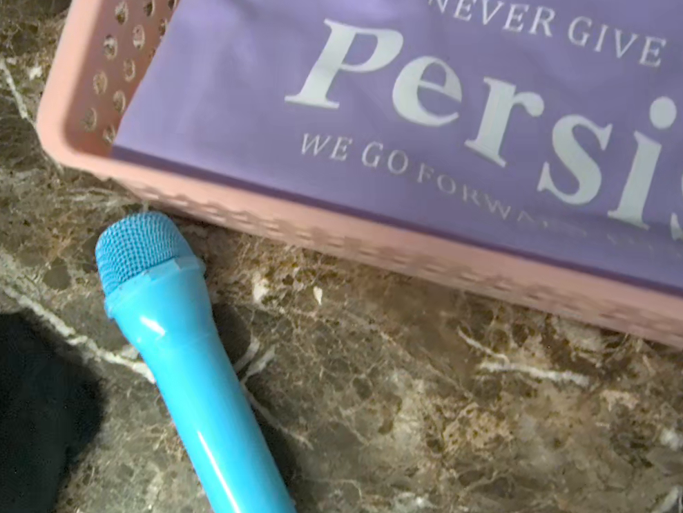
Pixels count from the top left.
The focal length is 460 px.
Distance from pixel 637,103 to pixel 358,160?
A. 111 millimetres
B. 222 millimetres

A. 111 millimetres

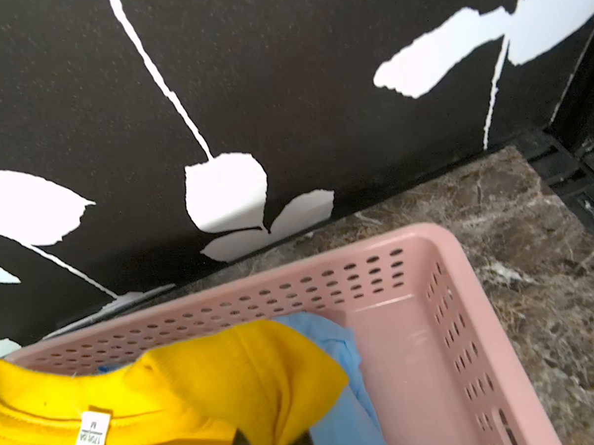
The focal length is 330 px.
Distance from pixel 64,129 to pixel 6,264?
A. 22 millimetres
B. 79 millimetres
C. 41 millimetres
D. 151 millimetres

D. 151 millimetres

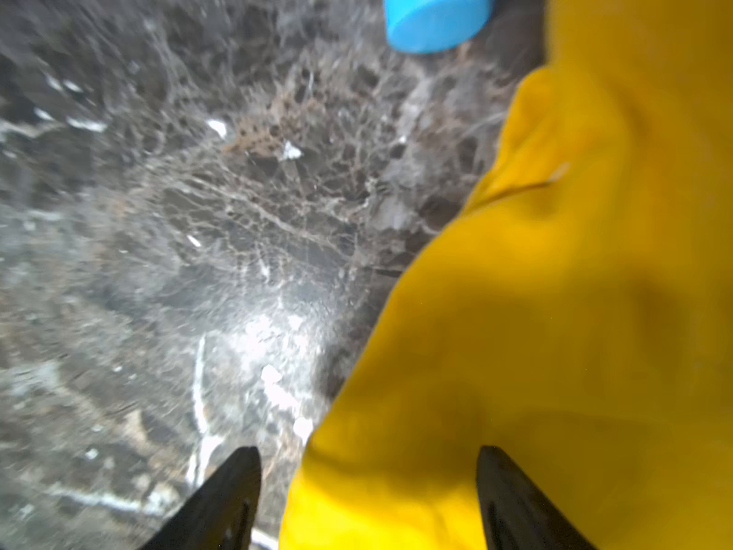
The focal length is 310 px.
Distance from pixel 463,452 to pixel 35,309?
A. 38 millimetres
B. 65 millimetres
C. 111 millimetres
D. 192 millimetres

D. 192 millimetres

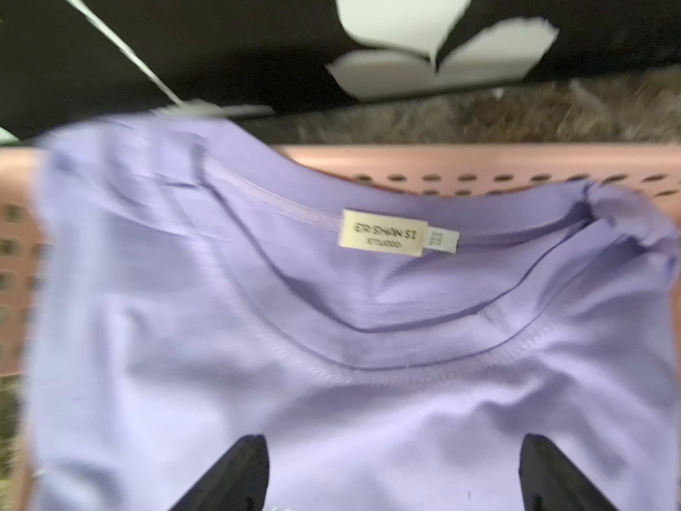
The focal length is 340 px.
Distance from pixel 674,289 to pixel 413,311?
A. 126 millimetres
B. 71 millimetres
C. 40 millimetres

A. 126 millimetres

